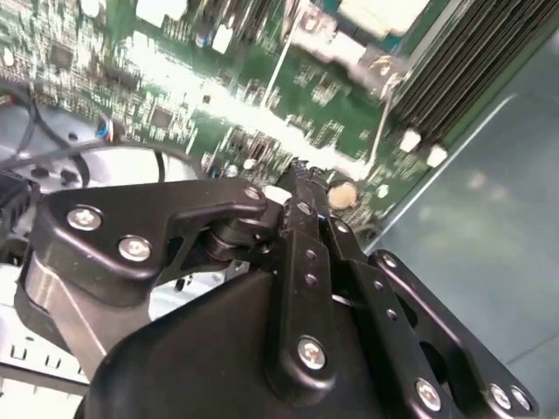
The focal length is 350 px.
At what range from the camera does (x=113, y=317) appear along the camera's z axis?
2.58 inches

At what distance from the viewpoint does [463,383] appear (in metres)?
0.086

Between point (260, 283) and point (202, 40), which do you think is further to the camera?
point (202, 40)

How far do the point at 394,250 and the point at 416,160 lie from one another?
6.0 centimetres

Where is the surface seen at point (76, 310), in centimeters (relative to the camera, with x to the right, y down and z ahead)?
(-3.7, 1.9, 6.4)

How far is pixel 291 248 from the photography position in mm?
92

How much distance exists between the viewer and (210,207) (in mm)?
97

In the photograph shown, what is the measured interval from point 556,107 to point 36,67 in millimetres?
265

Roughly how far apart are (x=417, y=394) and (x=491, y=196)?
144 millimetres

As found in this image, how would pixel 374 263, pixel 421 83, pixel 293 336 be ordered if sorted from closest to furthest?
pixel 293 336, pixel 374 263, pixel 421 83

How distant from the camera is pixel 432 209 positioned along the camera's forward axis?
8.27 inches

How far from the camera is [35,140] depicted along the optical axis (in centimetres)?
20.7

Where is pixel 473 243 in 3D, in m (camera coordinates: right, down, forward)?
(0.111, 0.020, 0.195)

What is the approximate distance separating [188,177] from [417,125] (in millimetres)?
152

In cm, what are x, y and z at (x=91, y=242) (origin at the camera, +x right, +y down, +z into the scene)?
(-3.5, 0.6, 6.5)

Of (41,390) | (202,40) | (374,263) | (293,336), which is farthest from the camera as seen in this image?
(41,390)

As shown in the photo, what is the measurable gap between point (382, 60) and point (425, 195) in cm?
9.0

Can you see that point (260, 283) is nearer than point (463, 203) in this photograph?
Yes

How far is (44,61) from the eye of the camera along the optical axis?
18.4cm

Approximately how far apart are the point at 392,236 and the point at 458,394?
15.5 cm

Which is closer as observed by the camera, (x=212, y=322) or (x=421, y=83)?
(x=212, y=322)

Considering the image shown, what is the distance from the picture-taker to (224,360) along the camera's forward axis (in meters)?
0.060

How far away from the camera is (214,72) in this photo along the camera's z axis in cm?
18.9
